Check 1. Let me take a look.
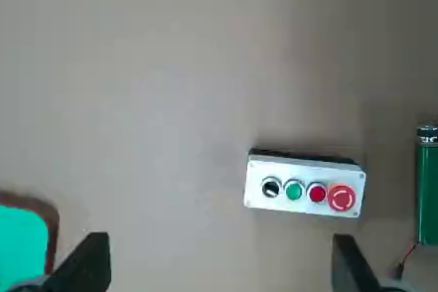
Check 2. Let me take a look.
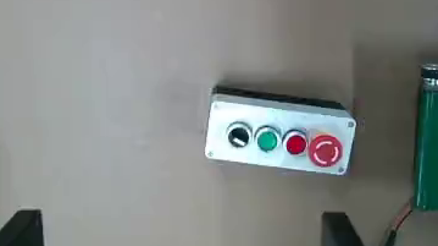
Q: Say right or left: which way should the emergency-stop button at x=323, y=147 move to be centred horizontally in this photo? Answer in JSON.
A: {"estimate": "left"}
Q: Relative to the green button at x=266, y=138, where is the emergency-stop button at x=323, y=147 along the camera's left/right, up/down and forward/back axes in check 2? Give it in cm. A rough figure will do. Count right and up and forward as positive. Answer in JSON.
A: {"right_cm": 6, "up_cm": -1, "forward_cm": -1}
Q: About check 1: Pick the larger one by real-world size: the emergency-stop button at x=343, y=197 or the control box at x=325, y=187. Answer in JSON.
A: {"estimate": "control box"}
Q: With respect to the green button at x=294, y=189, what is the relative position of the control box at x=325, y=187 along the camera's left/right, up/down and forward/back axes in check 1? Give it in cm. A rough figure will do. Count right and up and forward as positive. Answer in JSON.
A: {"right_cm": 4, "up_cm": 0, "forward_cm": 0}
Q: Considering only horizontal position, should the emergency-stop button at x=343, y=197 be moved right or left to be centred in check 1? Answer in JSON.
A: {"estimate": "left"}
